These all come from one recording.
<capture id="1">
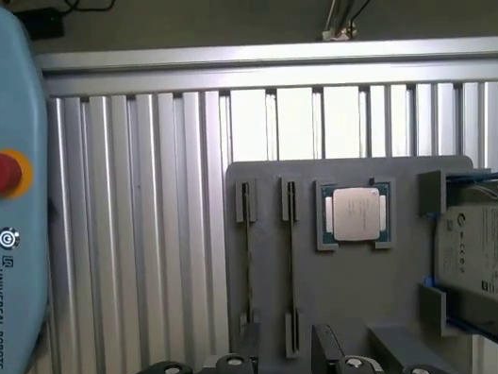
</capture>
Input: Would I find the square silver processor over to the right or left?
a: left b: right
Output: b
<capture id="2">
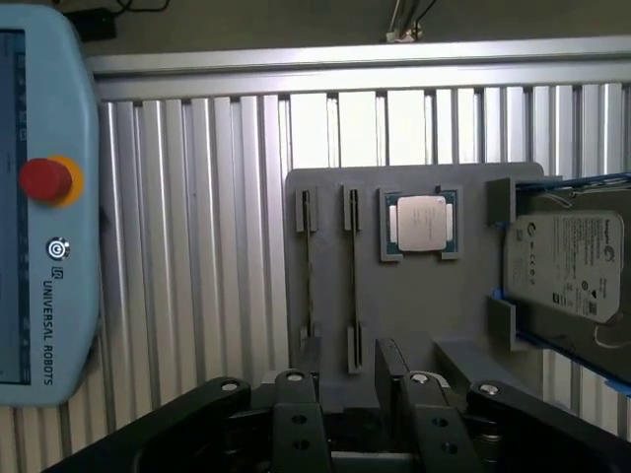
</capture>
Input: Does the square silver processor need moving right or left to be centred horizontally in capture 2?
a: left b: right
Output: a
